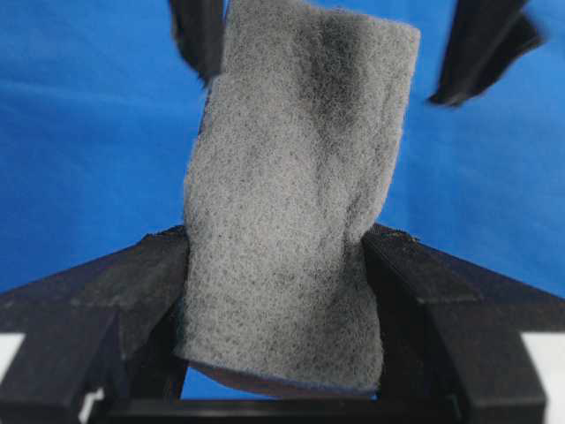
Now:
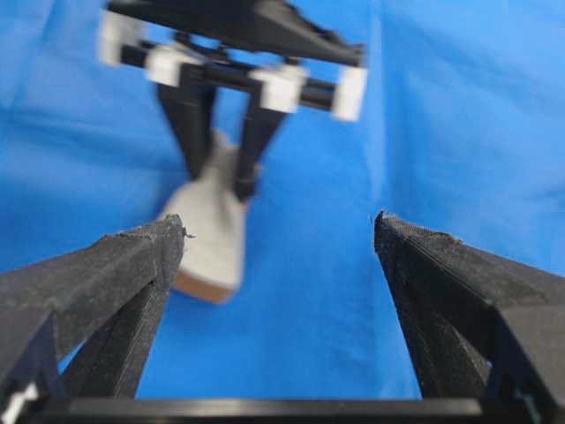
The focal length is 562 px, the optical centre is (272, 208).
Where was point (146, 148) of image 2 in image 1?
[114, 125]
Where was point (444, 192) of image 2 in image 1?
[476, 187]
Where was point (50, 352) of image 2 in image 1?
on the gripper
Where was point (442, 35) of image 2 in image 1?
out of view
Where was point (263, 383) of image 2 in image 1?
out of view
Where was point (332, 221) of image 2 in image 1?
hidden
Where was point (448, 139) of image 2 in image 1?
[487, 114]
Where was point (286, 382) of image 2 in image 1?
out of view
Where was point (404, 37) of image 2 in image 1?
out of view
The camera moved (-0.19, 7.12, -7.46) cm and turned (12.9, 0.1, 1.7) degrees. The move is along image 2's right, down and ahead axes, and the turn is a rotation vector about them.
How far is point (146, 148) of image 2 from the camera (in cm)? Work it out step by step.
Same point in image 1: (114, 125)
Lens distortion: small
Without the rotation = (114, 125) rotated by (-12.9, -0.1, -1.7) degrees = (114, 257)
Disparity in y = 257 - 148 = 109 px
Pixels from centre = 257 - 208 = 49 px
Depth = (focal length * move down - pixels from centre * move ahead) / disparity = (562 * 7.12 - 49 * (-7.46)) / 109 = (4001.44 - (-365.54)) / 109 = 4366.98 / 109 = 40.1 cm
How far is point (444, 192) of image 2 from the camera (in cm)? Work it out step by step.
Same point in image 1: (476, 187)
Lens distortion: small
Without the rotation = (476, 187) rotated by (-12.9, -0.1, -1.7) degrees = (479, 309)
Disparity in y = 309 - 192 = 117 px
Pixels from centre = 309 - 208 = 101 px
Depth = (focal length * move down - pixels from centre * move ahead) / disparity = (562 * 7.12 - 101 * (-7.46)) / 117 = (4001.44 - (-753.46)) / 117 = 4754.9 / 117 = 40.6 cm
